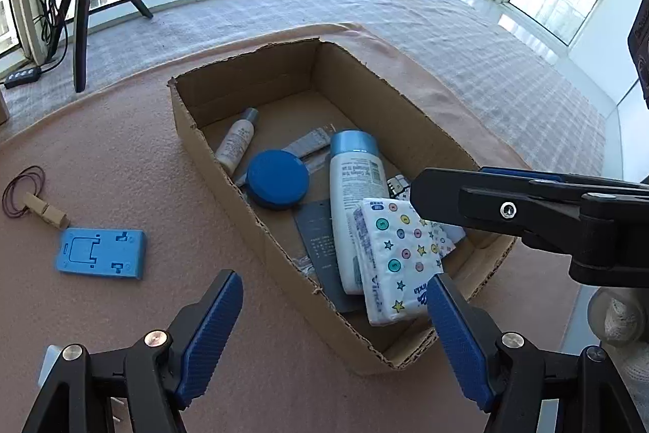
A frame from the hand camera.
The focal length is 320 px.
[INFO] the blue plastic block @ column 106, row 253 depth estimate: 18 centimeters
[INFO] Euclidean the blue round lid @ column 277, row 174–the blue plastic block @ column 106, row 253: 15 centimeters
[INFO] grip width for the blue round lid @ column 277, row 174: 5 centimeters
